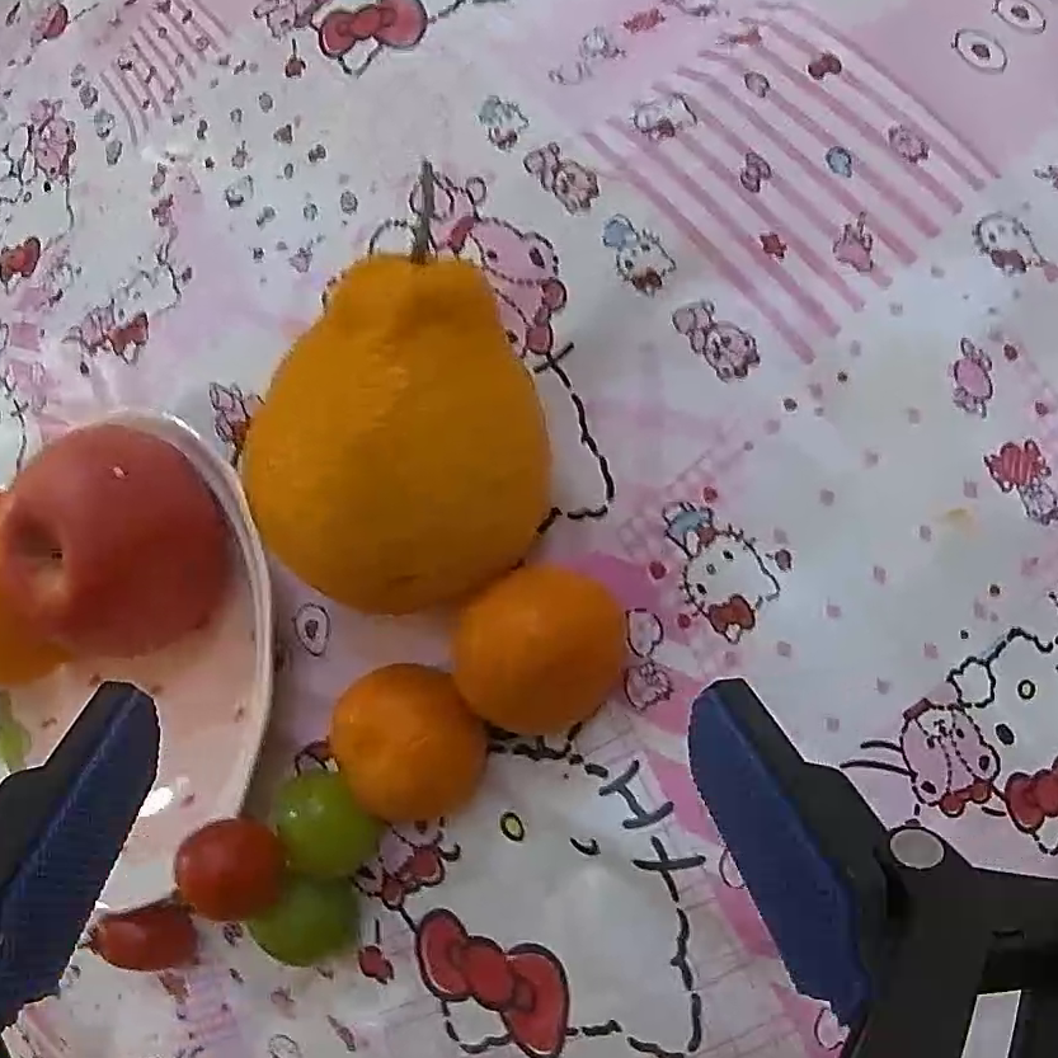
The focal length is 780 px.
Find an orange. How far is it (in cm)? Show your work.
Pixel: (541, 644)
Edges: (476, 712), (603, 586)
Span in the image = sqrt((603 - 476)^2 + (712 - 586)^2) = 179 px
Actual span: about 4.5 cm
Distance from the camera = focal length * actual span / span in the image = 780 * 4.5 / 179 = 19.6 cm
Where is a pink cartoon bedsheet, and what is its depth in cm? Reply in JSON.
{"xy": [922, 81], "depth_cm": 16.9}
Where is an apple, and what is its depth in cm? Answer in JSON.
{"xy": [111, 535], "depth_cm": 23.6}
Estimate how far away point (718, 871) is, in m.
0.170
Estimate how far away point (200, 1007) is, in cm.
24.1
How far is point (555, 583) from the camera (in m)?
0.189
